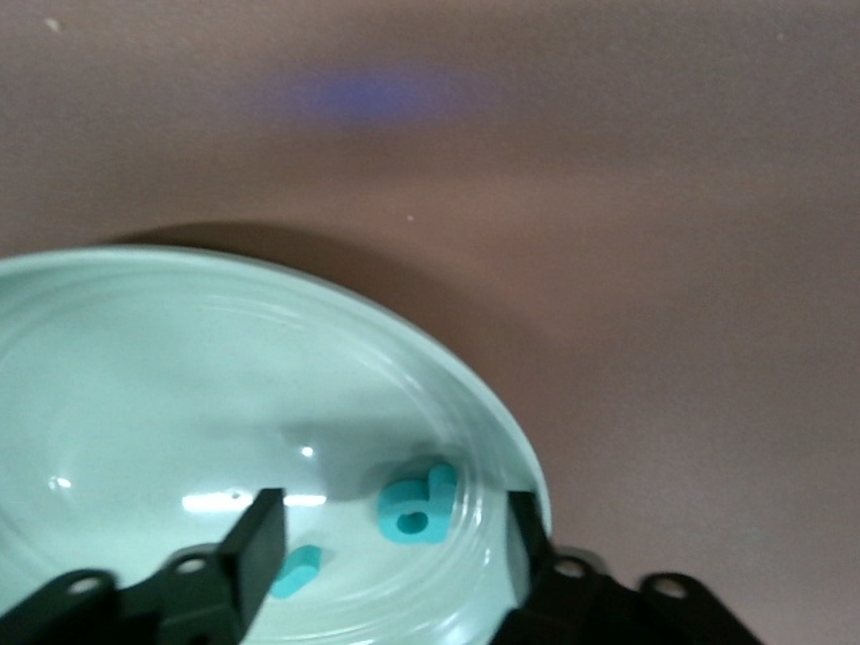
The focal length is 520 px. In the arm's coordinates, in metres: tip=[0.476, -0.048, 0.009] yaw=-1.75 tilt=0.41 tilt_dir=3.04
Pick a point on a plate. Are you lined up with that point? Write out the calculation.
Plate: pixel (178, 382)
Where the gripper would land: (399, 513)
Error right in the picture ≈ -0.059 m
Error up in the picture ≈ 0.049 m
Picture right, in the arm's axes = (cos(yaw), sin(yaw)) = (cos(-1.75), sin(-1.75)) = (-0.178, -0.984)
Picture up, in the arm's axes = (-sin(yaw), cos(yaw)) = (0.984, -0.178)
Move = error right × picture right + error up × picture up = -0.059 × (-0.178, -0.984) + 0.049 × (0.984, -0.178) = (0.059, 0.049) m
New position = tip + move = (0.476, -0.048) + (0.059, 0.049) = (0.535, 0.001) m
Distance to move = √(0.059² + 0.049²) = 0.077 m
Lined up (within 0.02 m)? 0.077 ≥ 0.02, so no
